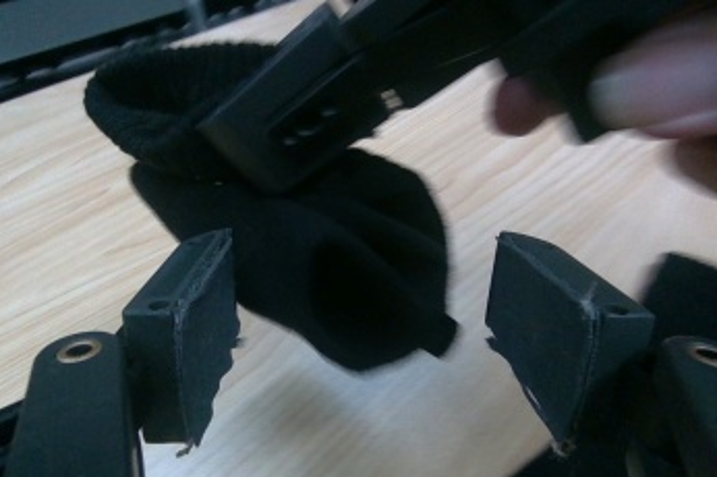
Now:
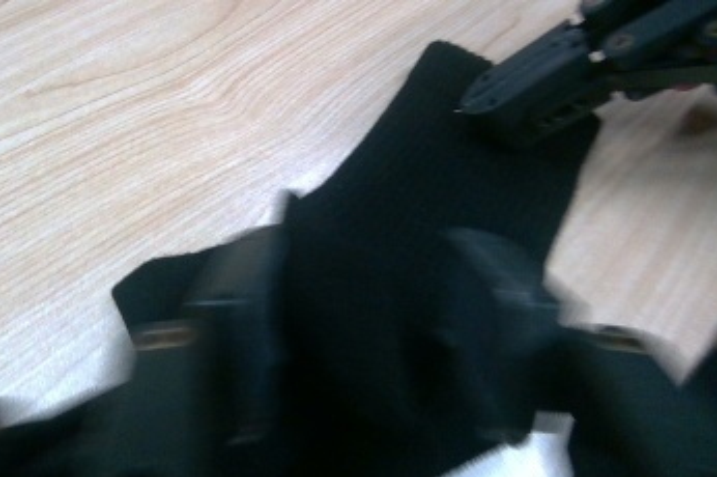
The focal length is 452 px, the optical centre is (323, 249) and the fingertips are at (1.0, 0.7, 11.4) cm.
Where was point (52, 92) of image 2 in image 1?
[124, 250]
